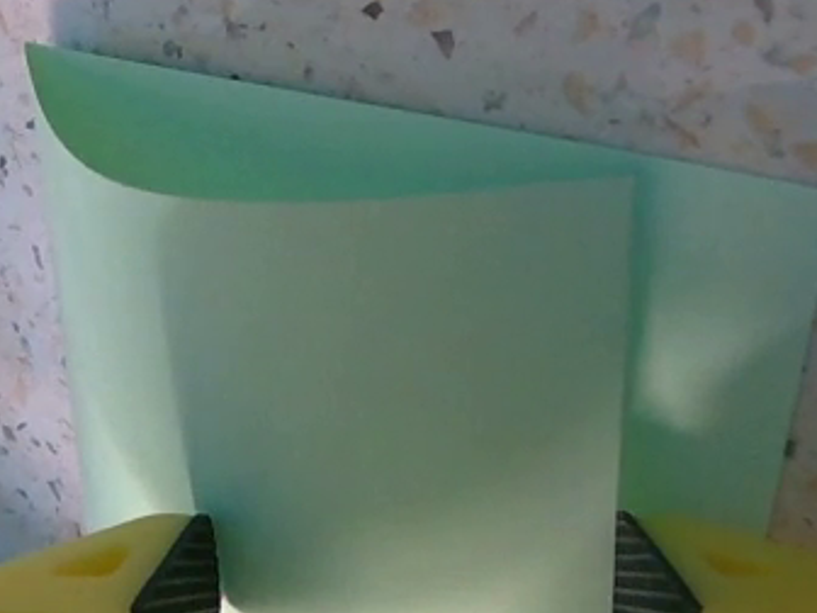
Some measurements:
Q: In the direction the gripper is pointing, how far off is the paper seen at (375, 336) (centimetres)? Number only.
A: 1.0
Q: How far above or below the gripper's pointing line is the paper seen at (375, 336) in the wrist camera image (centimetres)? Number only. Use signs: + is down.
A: -1.9
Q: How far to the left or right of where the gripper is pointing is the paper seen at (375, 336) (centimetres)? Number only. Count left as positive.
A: 0.4
